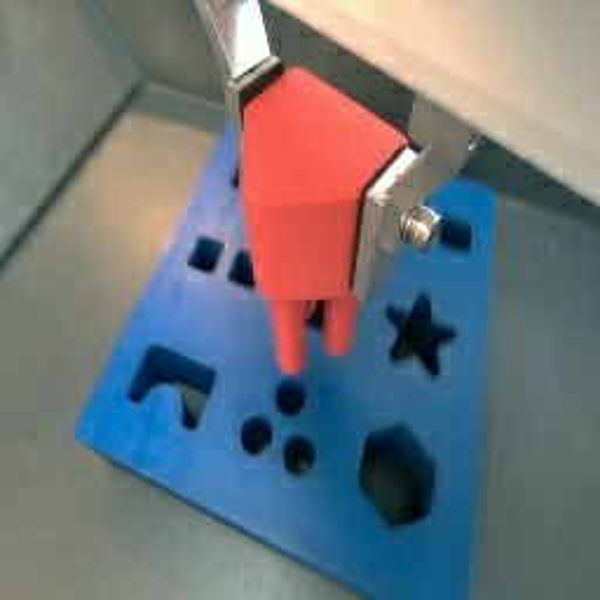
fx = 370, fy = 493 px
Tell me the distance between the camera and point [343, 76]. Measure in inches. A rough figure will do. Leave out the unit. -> 14
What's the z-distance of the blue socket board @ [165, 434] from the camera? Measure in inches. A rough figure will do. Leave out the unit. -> 9
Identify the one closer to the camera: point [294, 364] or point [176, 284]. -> point [294, 364]
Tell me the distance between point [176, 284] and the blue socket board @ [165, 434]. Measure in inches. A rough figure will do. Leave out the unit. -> 3
